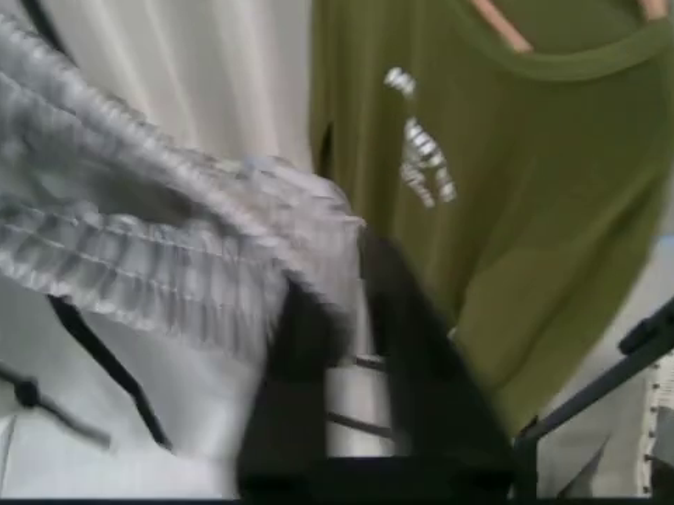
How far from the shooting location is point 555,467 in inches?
34.42

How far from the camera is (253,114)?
4.041ft

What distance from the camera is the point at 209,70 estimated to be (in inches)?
45.59

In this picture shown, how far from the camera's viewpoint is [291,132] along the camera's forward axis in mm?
1237

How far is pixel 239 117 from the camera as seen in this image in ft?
4.198

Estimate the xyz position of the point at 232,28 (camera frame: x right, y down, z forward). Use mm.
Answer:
(-240, -511, 1010)

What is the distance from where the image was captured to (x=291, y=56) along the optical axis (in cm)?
104.1

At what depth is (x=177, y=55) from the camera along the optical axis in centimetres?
109.3

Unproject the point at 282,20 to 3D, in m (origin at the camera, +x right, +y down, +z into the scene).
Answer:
(-0.119, -0.504, 0.968)

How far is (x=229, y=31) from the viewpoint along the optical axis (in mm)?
1024

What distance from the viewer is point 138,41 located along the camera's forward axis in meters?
1.105
